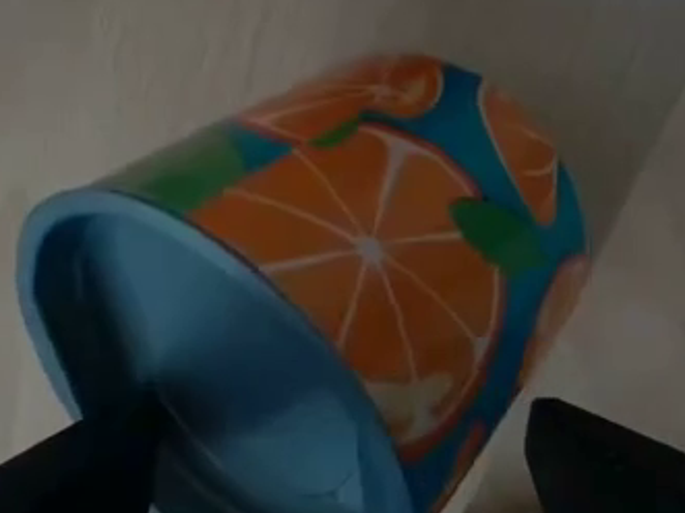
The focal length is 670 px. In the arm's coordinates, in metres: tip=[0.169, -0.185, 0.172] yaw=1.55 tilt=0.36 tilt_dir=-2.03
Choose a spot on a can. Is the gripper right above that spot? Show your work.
Can: at (317, 272)
Going straight down, the gripper lands at: (358, 435)
Error right in the picture ≈ 0.001 m
Error up in the picture ≈ 0.030 m
Picture right, in the arm's axes = (cos(yaw), sin(yaw)) = (cos(1.55), sin(1.55)) = (0.021, 1.000)
Picture up, in the arm's axes = (-sin(yaw), cos(yaw)) = (-1.000, 0.021)
Move = error right × picture right + error up × picture up = 0.001 × (0.021, 1.000) + 0.030 × (-1.000, 0.021) = (-0.030, 0.002) m
Goal = tip + move = (0.169, -0.185) + (-0.030, 0.002) = (0.139, -0.183) m
Distance to move = √((-0.030)² + 0.002²) = 0.030 m
Lined up (within 0.02 m)? 0.030 ≥ 0.02, so no
